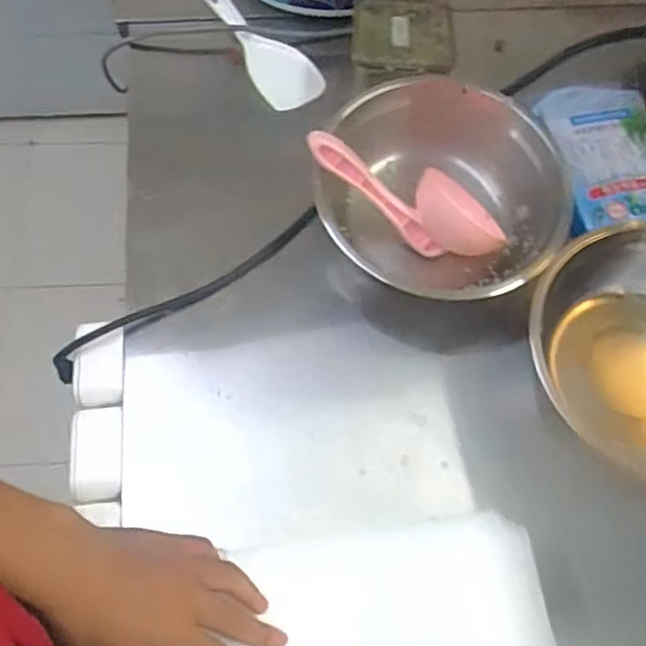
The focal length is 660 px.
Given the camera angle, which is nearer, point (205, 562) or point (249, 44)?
point (205, 562)

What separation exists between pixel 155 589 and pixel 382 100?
47.2 cm

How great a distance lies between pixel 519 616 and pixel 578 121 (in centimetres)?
47.6

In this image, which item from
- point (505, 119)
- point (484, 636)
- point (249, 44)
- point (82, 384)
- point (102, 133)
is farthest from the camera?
point (102, 133)

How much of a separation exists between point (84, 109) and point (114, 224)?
31.5 centimetres

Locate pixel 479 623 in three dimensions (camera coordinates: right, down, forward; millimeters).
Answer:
(125, 241, 530)

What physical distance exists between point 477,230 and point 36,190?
4.692 feet

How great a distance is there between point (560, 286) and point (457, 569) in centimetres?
28.1

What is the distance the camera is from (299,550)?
1.777 ft

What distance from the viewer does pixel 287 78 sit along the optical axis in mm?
753

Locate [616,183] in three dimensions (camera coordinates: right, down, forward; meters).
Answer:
(0.287, -0.137, 0.645)

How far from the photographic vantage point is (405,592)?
0.535 meters

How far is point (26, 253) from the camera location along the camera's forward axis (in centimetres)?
183.1

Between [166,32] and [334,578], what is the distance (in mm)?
609

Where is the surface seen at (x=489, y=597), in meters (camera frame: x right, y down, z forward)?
(0.135, 0.223, 0.536)

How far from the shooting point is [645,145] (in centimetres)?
67.4

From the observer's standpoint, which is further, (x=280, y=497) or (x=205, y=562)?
(x=280, y=497)

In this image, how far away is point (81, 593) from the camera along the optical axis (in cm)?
41.1

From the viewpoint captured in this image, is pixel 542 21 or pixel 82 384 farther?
pixel 542 21

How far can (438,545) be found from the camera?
54.3 cm

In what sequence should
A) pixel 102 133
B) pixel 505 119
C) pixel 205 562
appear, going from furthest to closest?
pixel 102 133 > pixel 505 119 > pixel 205 562

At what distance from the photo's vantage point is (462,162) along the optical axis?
0.669 m

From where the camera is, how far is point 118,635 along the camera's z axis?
41.8 cm
